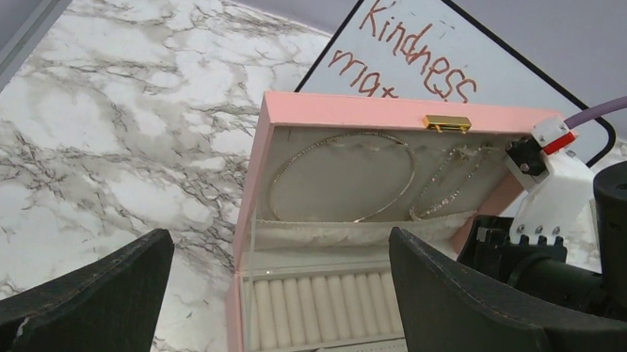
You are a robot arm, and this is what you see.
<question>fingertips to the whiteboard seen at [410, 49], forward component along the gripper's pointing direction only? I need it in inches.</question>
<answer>12.6 in.</answer>
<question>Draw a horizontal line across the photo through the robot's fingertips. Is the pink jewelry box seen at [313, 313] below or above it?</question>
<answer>Below.</answer>
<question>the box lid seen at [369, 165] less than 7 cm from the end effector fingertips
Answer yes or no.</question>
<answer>No.</answer>
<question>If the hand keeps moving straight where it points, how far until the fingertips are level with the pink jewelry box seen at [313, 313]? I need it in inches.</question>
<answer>2.4 in.</answer>
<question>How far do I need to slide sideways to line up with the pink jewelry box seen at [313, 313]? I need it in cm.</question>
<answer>2.0 cm right.</answer>
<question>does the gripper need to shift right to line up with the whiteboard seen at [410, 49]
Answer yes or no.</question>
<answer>Yes.</answer>
